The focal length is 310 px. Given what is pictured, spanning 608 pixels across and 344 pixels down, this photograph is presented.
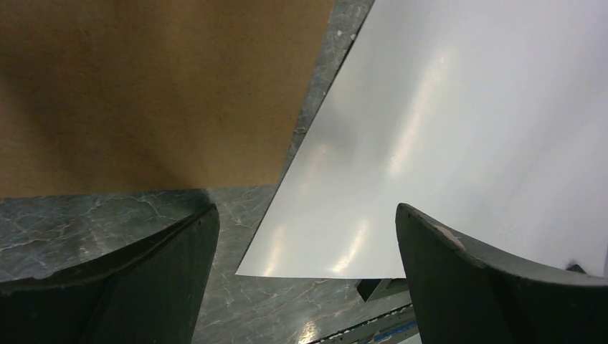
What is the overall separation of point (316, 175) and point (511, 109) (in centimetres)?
15.6

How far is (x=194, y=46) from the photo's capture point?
10.1 centimetres

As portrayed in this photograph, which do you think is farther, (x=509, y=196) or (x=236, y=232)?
(x=509, y=196)

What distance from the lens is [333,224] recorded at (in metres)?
0.204

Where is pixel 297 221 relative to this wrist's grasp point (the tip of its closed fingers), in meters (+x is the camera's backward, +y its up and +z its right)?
(-0.035, -0.010, -0.005)

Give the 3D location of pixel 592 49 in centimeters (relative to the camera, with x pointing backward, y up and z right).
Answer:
(-22.0, 8.9, 20.3)

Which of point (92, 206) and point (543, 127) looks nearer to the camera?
point (92, 206)

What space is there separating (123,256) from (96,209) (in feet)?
0.156

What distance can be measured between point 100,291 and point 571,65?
29.9 cm

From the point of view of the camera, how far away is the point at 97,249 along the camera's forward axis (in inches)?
5.17

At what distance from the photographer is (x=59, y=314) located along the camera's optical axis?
2.15 inches

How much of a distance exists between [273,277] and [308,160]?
0.320ft

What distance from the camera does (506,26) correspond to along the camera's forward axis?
0.165 metres

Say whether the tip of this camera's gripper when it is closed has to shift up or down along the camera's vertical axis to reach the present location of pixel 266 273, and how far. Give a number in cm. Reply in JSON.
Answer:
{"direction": "down", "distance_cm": 4.7}

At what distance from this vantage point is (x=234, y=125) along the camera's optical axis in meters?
0.125

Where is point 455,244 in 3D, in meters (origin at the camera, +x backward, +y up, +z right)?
(-0.093, -0.022, 0.044)

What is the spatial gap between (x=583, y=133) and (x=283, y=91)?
347mm

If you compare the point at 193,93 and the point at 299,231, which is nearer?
the point at 193,93

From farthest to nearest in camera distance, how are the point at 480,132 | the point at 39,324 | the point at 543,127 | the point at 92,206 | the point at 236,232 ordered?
the point at 543,127
the point at 480,132
the point at 236,232
the point at 92,206
the point at 39,324

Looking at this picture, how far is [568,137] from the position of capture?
30.0 cm

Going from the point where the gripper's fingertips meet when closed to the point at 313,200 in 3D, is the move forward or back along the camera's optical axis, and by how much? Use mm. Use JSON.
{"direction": "forward", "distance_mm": 30}

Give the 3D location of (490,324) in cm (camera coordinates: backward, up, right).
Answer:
(-7.1, -3.5, 4.2)

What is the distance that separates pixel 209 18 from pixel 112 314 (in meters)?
0.087

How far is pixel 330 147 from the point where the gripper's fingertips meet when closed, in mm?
35

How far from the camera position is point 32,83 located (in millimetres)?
88

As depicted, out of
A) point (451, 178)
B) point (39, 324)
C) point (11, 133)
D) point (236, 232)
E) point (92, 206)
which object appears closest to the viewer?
point (39, 324)

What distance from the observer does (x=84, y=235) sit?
125 millimetres
